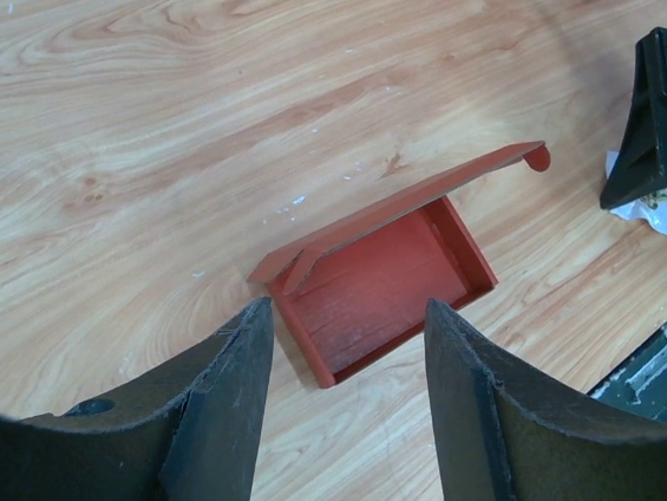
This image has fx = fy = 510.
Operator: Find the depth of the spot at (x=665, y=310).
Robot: Depth: 37.6cm.
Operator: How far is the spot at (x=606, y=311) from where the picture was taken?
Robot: Around 36.3cm.
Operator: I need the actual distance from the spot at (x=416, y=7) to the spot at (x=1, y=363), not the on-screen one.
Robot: approx 37.5cm
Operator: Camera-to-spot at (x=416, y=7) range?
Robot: It's about 40.6cm away.
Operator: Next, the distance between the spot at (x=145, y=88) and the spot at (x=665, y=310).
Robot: Around 40.5cm.
